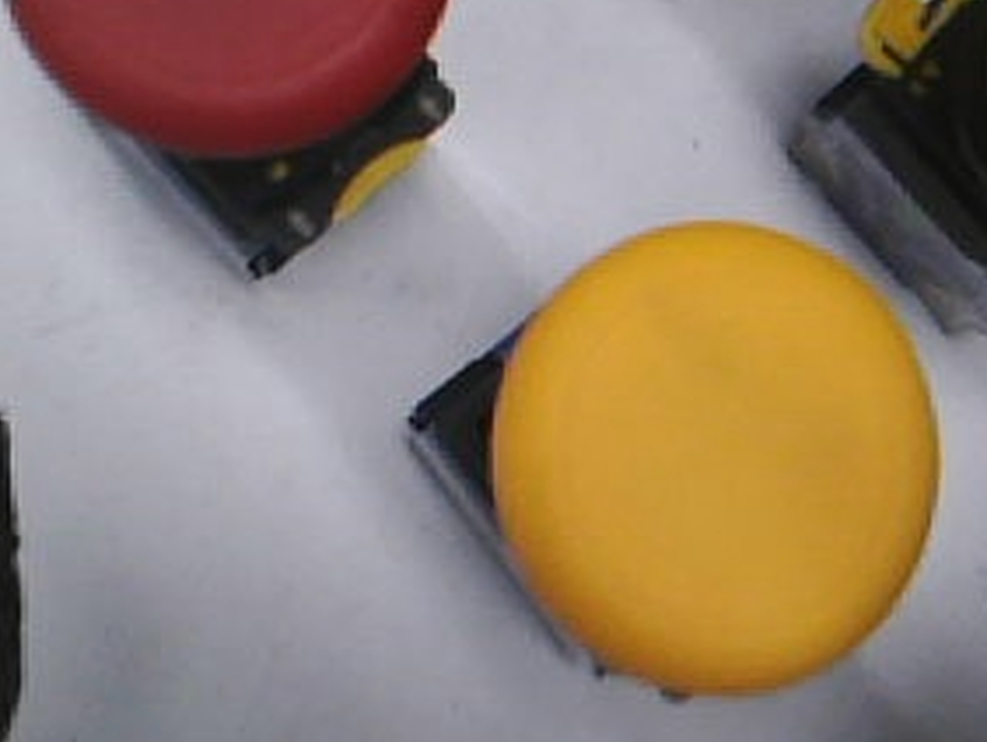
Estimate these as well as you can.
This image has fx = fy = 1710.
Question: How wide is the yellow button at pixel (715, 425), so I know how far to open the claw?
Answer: Approximately 1.5 inches.

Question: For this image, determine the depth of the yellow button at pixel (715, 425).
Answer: Approximately 5.6 inches.

